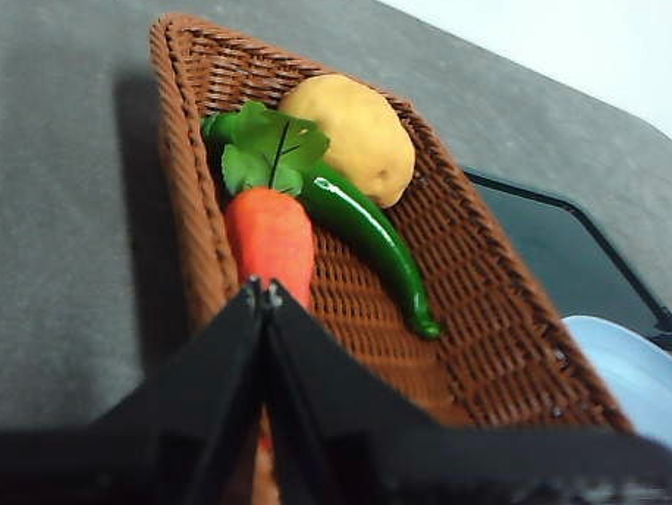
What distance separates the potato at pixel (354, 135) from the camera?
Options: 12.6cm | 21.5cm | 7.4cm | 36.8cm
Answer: 36.8cm
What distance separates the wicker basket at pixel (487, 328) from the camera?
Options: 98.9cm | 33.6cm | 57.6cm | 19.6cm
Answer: 33.6cm
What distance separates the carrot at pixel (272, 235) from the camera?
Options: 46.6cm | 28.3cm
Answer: 28.3cm
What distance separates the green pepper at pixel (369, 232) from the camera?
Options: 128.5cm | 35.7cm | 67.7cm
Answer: 35.7cm
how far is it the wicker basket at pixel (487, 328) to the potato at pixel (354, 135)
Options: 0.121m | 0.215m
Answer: 0.121m
